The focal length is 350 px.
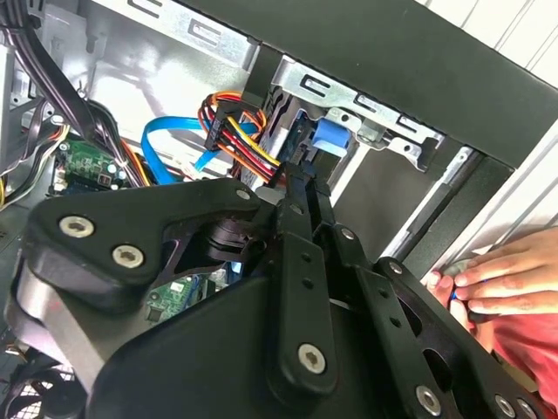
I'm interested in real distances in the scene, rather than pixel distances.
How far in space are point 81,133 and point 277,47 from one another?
141 mm

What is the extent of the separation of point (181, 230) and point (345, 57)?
3.63 inches

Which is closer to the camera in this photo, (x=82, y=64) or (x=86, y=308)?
(x=86, y=308)

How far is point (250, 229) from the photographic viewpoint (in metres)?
0.109

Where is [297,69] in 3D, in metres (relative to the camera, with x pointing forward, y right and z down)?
(0.137, 0.008, -0.055)

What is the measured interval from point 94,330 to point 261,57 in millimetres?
111

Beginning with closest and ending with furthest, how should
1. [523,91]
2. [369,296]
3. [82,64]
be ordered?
[369,296], [523,91], [82,64]

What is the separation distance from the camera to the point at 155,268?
0.230 feet

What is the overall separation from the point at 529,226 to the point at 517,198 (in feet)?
0.165

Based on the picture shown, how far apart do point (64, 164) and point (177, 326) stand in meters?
0.304

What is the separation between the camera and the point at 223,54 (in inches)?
5.23

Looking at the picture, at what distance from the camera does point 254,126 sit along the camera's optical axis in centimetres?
22.0

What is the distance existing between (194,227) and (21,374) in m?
0.369

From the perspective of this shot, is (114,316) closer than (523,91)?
Yes

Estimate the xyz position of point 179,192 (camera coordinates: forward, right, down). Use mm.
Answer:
(95, -27, -4)

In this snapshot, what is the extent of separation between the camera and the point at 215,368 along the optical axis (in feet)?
0.199

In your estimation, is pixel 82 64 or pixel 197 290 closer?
pixel 82 64

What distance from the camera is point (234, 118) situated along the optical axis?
0.525 feet

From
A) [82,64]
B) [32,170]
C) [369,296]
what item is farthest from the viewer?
[32,170]

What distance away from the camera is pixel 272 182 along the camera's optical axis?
0.150m

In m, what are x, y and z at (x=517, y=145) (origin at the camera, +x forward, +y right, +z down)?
(0.155, 0.109, -0.028)

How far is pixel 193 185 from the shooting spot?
0.333 ft

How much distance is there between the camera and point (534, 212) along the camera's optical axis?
39.7cm
